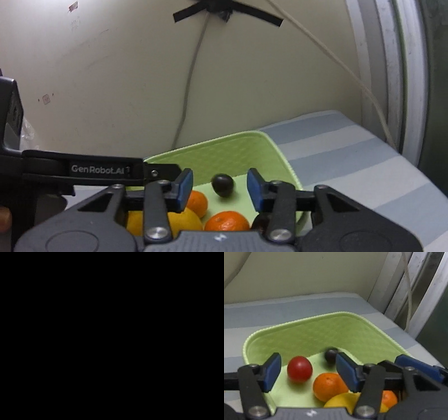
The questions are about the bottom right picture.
Determine whether the red tomato at (300, 369) is wider than 50mm.
no
Which is nearer to the camera, would you say: the red tomato at (300, 369) or the green basket at (306, 334)?
the red tomato
